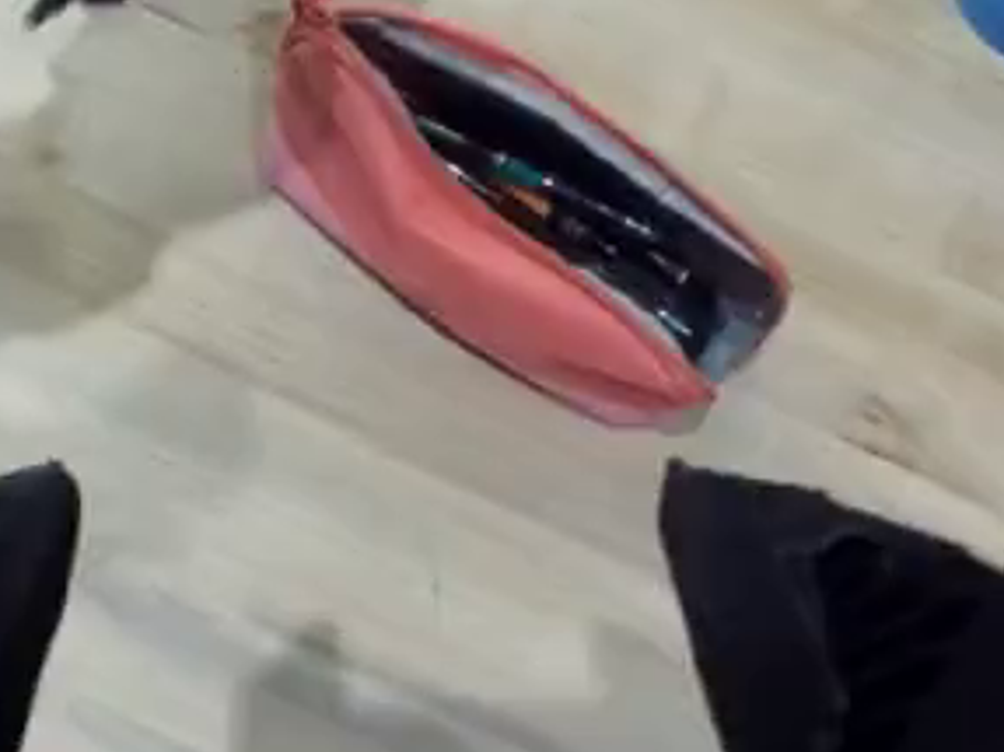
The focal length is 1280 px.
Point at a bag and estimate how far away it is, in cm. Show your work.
Location: (529, 229)
Edge pixels: (283, 43), (722, 373)
Apparent size = sqrt((722 - 283)^2 + (373 - 43)^2) = 549 px
True size: about 22.2 cm
Distance = focal length * true size / apparent size = 1280 * 22.2 / 549 = 51.8 cm
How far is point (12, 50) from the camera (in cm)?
57.2
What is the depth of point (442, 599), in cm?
53.9
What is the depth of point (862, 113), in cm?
58.9
